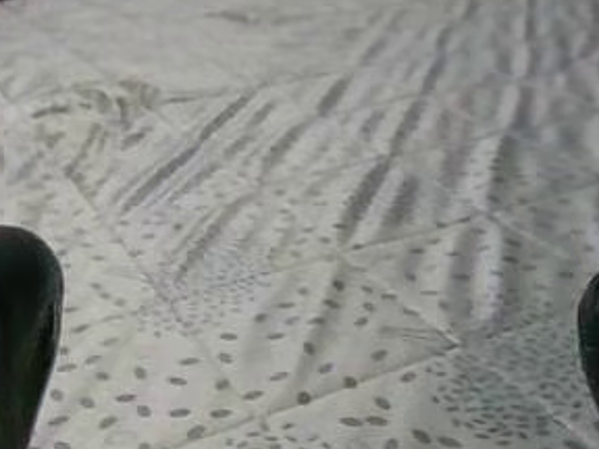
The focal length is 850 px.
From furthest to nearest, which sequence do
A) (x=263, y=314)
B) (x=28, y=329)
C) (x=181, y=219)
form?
1. (x=181, y=219)
2. (x=263, y=314)
3. (x=28, y=329)

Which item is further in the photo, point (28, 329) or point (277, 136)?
point (277, 136)

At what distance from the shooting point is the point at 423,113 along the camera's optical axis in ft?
2.163

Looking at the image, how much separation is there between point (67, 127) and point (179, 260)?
10.28 inches

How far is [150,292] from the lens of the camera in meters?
0.436

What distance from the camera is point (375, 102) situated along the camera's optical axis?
684 mm

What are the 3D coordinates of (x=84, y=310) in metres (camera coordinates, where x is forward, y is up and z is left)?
(0.425, -0.044, 0.109)

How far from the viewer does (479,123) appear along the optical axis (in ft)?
2.073

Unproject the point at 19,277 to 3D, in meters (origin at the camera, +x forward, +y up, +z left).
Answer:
(0.091, -0.006, 0.030)

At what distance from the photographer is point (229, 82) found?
0.755 metres

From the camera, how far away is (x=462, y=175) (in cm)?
55.2

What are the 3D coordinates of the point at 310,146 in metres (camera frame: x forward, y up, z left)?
(0.607, 0.055, -0.007)

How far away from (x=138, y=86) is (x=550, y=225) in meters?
0.416

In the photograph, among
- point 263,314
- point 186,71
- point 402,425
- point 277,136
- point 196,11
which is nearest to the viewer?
point 402,425

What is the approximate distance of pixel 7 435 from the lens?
85 millimetres

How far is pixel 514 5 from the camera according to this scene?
958 mm

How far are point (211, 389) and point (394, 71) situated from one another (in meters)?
0.461

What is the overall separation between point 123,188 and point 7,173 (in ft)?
0.323

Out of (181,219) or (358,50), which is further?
(358,50)

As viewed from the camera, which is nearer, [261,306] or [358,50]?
[261,306]

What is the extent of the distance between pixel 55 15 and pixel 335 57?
41.9cm

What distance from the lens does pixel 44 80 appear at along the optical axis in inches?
31.17

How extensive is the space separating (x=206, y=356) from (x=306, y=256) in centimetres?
10.0
